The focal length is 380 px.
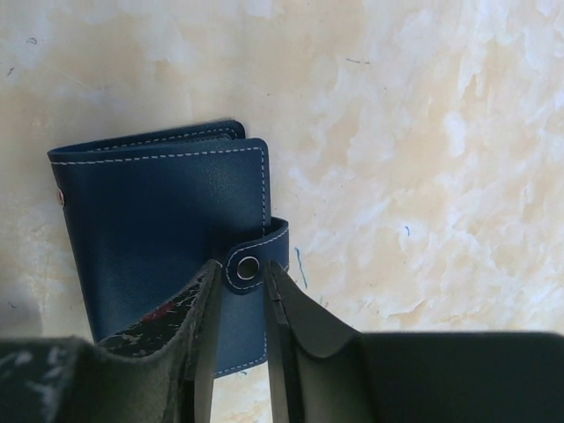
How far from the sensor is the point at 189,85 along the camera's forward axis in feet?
0.475

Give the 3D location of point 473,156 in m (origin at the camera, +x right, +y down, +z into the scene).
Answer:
(0.107, -0.031, 0.221)

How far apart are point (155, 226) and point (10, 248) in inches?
2.12

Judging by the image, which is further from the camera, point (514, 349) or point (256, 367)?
point (256, 367)

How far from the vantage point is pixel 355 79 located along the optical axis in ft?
0.576

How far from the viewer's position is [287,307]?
0.097m

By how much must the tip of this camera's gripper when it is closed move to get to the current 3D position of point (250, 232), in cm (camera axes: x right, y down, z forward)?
(0.2, -1.3, 1.0)

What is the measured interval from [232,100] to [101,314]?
100 millimetres

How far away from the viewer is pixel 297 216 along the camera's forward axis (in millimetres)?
182

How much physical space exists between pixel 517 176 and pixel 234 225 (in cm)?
18.6

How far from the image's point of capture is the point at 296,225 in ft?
0.601

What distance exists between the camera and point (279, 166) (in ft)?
0.561

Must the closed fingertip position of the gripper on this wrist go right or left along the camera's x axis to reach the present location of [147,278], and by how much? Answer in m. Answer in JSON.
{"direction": "left", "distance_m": 0.038}

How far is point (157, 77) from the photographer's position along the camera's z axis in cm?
13.9

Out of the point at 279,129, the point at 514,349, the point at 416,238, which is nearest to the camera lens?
the point at 514,349

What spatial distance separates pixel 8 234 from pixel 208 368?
0.091 meters

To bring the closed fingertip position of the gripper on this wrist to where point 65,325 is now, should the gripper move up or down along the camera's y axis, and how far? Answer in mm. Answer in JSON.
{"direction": "down", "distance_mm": 26}

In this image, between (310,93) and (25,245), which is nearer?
(25,245)

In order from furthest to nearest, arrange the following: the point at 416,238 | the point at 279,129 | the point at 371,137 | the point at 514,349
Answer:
the point at 416,238 > the point at 371,137 > the point at 279,129 > the point at 514,349

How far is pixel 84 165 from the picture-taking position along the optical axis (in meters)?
0.123

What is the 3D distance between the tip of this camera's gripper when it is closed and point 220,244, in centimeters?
1.4

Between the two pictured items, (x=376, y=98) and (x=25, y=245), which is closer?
(x=25, y=245)

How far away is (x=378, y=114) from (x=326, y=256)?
74 mm

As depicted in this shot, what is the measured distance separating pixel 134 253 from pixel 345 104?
4.44 inches

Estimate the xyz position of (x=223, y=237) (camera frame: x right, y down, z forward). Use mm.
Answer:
(-24, 11, 153)

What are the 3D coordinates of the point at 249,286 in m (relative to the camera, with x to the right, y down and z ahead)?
(-0.014, 0.032, 0.160)

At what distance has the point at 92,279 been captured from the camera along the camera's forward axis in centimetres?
13.9
